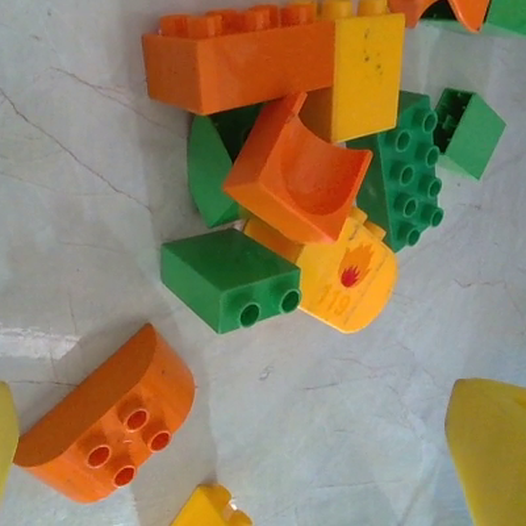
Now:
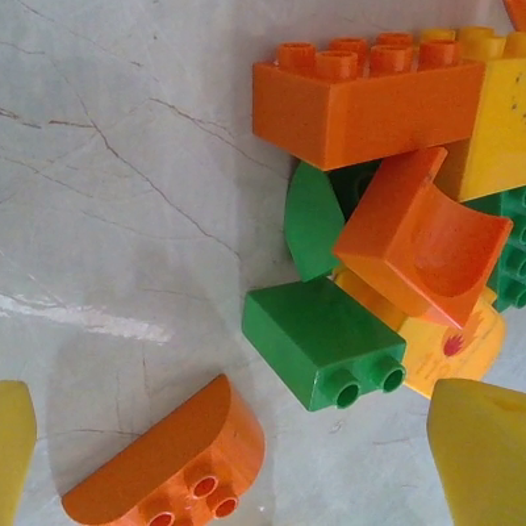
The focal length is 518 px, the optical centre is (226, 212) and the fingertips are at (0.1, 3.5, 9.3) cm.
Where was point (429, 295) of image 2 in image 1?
[302, 213]
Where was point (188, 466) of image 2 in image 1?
[120, 402]
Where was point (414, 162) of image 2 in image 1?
[282, 105]
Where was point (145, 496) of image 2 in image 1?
[82, 433]
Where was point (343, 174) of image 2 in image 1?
[230, 126]
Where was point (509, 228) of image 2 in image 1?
[369, 158]
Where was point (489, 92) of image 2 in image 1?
[342, 46]
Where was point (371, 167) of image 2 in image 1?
[252, 118]
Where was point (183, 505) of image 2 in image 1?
[119, 440]
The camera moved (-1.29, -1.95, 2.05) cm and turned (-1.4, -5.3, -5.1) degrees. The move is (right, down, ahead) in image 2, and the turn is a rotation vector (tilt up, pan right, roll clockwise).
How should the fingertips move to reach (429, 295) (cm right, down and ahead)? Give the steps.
Same point in image 1: (302, 213)
Lens distortion: small
Without the rotation = (302, 213) rotated by (1.4, 5.3, 5.1) degrees = (352, 209)
Parallax in y = 209 - 295 = -86 px
Pixels from centre = 209 - 212 = -3 px
Depth = (focal length * move down - pixels from centre * move ahead) / parallax = (518 * (-1.95) - (-3) * 2.05) / (-86) = (-1010.1 - (-6.15)) / (-86) = -1003.95 / (-86) = 11.7 cm
Right of the camera = (x - centre x) * depth / focal length = (429 - 226) * 11.7 / 518 = 4.6 cm
Down from the camera = (y - centre y) * depth / focal length = (295 - 212) * 11.7 / 518 = 1.9 cm
Offset = (right, down, depth) - fingertips = (4.6, 1.9, 11.7) - (0.1, 3.5, 9.3) = (4.5, -1.6, 2.4) cm
Would closing now pinch that exact spot? no
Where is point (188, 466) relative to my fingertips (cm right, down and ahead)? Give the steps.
Same point in image 1: (120, 402)
Lens distortion: small
Without the rotation = (120, 402) rotated by (1.4, 5.3, 5.1) degrees = (154, 377)
Parallax in y = 377 - 466 = -89 px
Pixels from centre = 377 - 212 = 165 px
Depth = (focal length * move down - pixels from centre * move ahead) / parallax = (518 * (-1.95) - 165 * 2.05) / (-89) = (-1010.1 - 338.25) / (-89) = -1348.35 / (-89) = 15.1 cm
Right of the camera = (x - centre x) * depth / focal length = (188 - 226) * 15.1 / 518 = -1.1 cm
Down from the camera = (y - centre y) * depth / focal length = (466 - 212) * 15.1 / 518 = 7.4 cm
Offset = (right, down, depth) - fingertips = (-1.1, 7.4, 15.1) - (0.1, 3.5, 9.3) = (-1.2, 3.9, 5.8) cm
Would closing now pinch that exact spot? no
